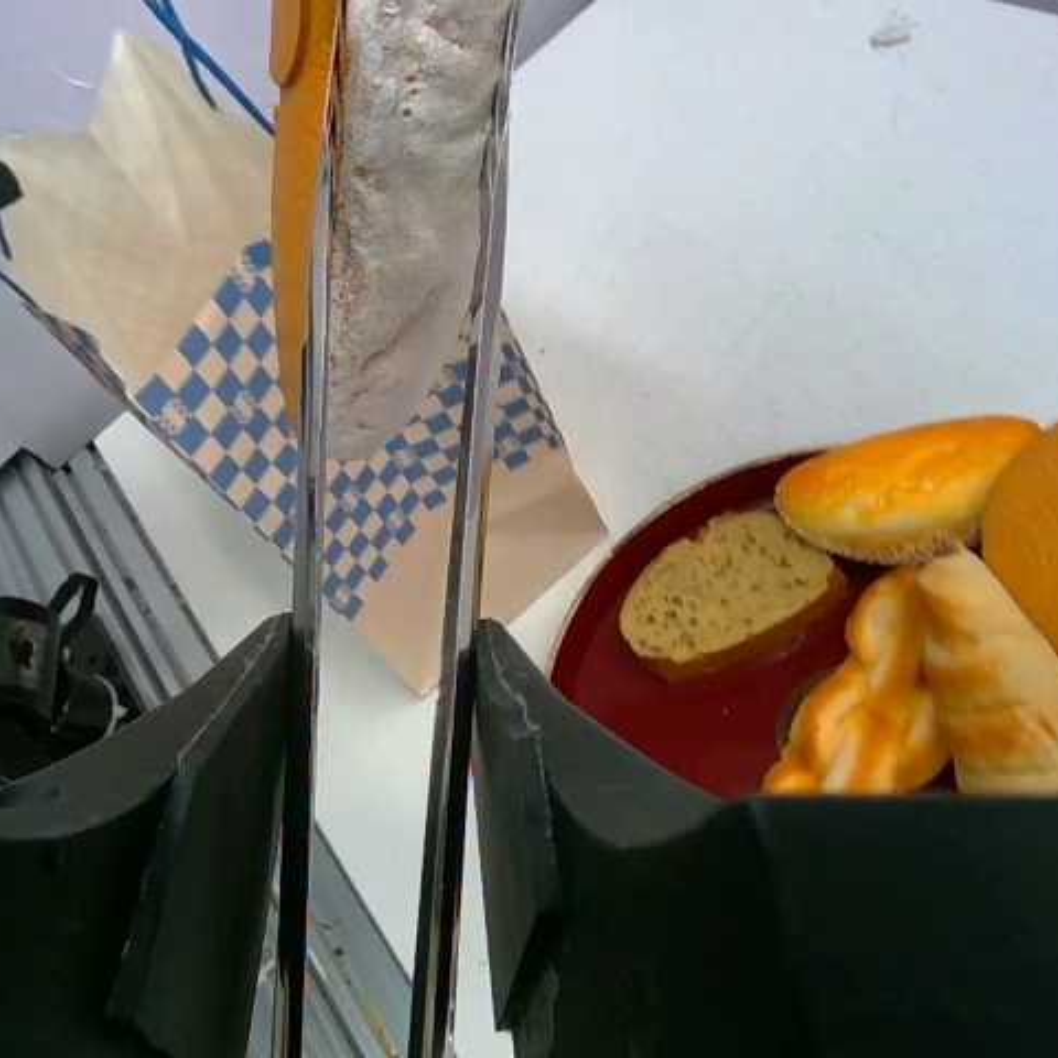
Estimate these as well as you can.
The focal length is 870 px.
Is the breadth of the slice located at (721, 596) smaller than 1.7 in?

no

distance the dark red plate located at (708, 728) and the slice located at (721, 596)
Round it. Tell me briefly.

3 in or so.

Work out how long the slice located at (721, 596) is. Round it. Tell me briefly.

Estimated 4 in.

